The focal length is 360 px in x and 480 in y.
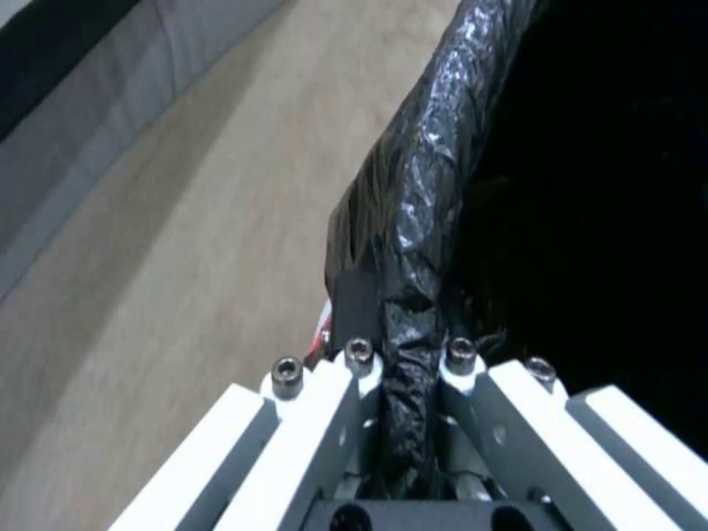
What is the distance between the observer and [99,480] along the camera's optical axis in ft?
1.320

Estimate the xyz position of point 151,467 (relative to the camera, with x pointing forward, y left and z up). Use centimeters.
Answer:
(41.4, 23.5, -17.7)

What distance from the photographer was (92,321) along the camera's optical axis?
0.480 meters

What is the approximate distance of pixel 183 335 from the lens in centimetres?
48.3

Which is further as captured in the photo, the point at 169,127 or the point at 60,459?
the point at 169,127

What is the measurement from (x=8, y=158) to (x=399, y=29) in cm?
74.0

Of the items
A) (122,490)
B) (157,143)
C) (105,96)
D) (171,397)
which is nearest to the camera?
(122,490)

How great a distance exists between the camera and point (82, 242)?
527 millimetres

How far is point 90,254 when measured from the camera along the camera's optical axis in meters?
0.519

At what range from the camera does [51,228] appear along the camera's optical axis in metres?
0.491

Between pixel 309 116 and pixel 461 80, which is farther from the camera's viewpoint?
pixel 309 116

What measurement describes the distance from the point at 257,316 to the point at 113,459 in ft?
0.676

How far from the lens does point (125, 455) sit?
16.36 inches

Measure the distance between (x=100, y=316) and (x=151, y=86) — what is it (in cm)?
30.2

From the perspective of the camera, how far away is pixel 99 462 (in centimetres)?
41.0

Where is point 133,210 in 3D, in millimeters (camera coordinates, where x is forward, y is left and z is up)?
(558, 346, 63)

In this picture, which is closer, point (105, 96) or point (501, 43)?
point (501, 43)

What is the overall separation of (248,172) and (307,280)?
19.3cm

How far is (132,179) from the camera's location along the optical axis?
58.4 centimetres

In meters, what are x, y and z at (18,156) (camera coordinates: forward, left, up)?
(0.425, 0.401, 0.097)

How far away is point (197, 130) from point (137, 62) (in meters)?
0.122

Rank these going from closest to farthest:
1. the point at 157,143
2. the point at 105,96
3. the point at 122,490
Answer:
the point at 122,490 < the point at 105,96 < the point at 157,143

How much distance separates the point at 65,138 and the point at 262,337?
0.329m
